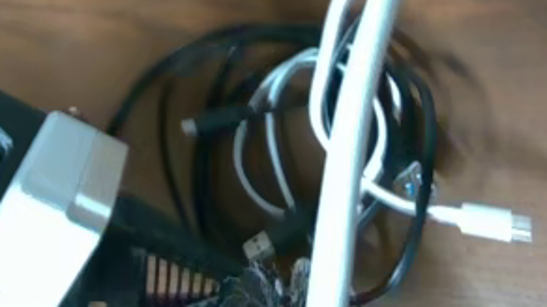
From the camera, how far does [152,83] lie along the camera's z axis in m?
0.334

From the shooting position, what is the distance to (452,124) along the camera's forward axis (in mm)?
262

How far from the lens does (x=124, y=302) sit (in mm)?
247

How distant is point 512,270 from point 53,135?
0.600ft

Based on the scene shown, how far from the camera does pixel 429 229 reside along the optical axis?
26.0 centimetres

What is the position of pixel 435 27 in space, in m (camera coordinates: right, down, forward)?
(0.073, -0.057, 0.270)

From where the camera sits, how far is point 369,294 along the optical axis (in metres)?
0.265

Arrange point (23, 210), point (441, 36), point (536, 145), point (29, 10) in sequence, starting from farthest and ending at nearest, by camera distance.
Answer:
1. point (29, 10)
2. point (441, 36)
3. point (536, 145)
4. point (23, 210)

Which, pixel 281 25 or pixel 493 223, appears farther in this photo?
pixel 281 25

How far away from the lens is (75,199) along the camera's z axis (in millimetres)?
144

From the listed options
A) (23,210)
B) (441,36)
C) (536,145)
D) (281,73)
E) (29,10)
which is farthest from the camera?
(29,10)

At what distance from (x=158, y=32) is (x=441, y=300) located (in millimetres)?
203

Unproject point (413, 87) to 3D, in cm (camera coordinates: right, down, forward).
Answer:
(6.1, -3.0, 26.7)

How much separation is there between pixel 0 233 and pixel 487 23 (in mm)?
210

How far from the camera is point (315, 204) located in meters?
0.283

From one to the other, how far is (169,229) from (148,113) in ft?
0.359

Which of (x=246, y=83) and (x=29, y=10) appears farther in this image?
(x=29, y=10)

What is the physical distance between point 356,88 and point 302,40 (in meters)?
0.212

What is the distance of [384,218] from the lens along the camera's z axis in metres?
0.270

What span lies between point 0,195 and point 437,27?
0.199m

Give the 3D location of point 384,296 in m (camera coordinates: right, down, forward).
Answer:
(0.048, 0.061, 0.265)

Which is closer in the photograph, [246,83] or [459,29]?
[459,29]

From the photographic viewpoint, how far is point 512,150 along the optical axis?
9.85 inches
